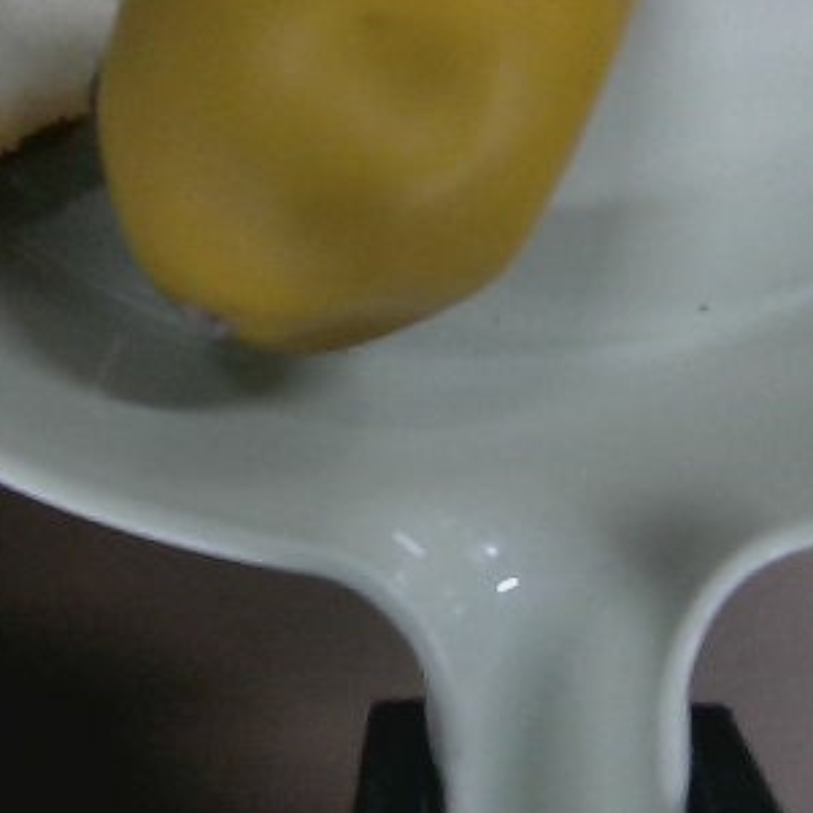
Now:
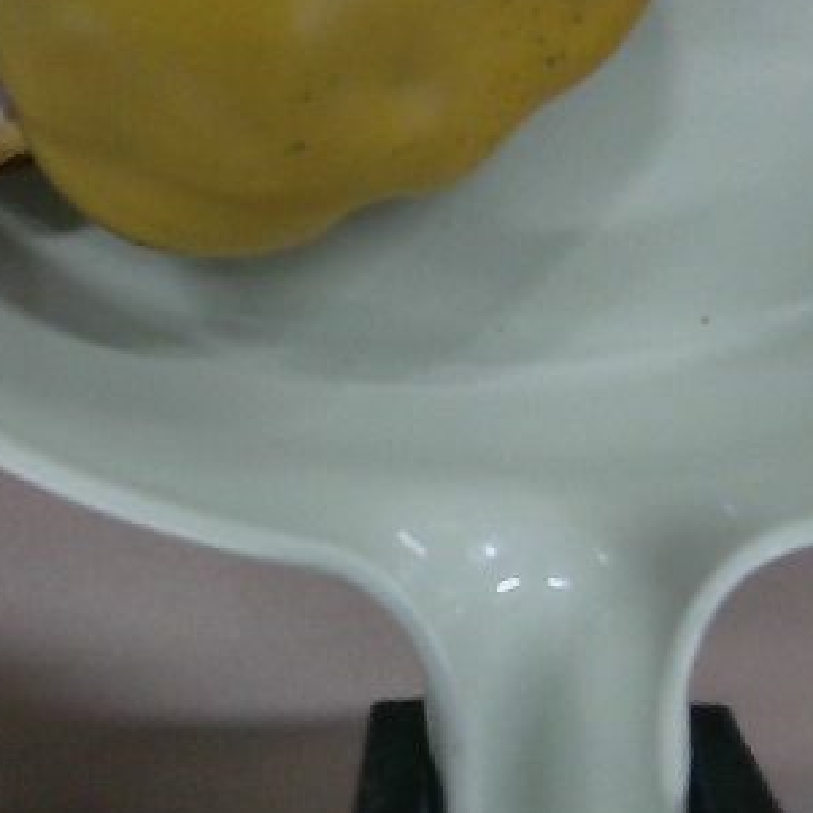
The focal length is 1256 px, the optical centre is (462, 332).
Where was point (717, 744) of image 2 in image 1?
on the gripper
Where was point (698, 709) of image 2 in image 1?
on the gripper
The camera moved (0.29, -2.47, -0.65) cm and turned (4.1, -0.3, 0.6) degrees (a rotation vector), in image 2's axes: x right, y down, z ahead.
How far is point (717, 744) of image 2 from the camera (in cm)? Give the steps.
In image 1: it moves with the camera, so can't triangulate
Estimated depth ≈ 14.4 cm
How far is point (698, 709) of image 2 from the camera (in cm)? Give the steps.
In image 1: it moves with the camera, so can't triangulate
Estimated depth ≈ 15.6 cm
